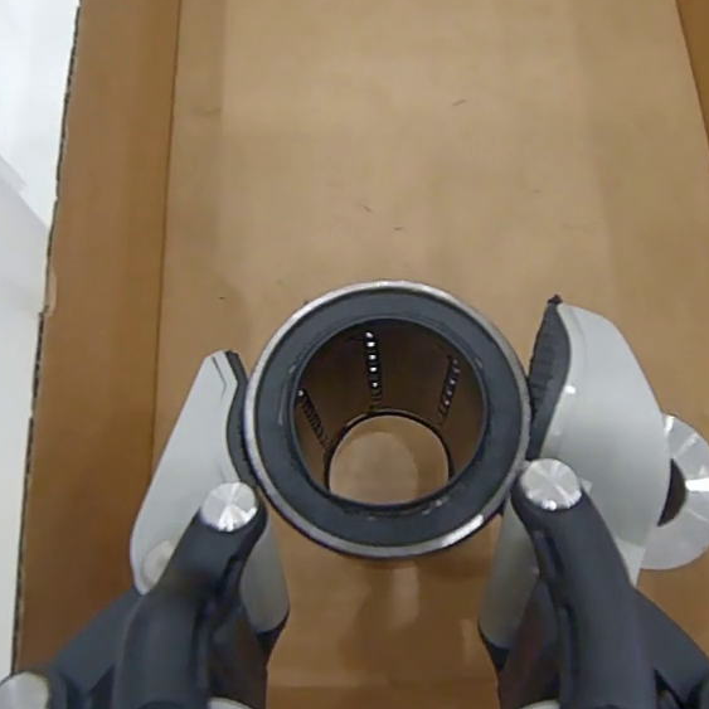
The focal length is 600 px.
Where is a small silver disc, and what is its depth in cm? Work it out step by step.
Position in the image: (689, 495)
Endpoints: (680, 567), (700, 435)
Span in the image = √((700 - 680)² + (567 - 435)²) = 134 px
Actual span ≈ 3.2 cm
Depth = focal length · actual span / span in the image = 600 · 3.2 / 134 = 14.3 cm
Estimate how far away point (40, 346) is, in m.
0.137
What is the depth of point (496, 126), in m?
0.226
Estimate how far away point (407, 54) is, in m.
0.233
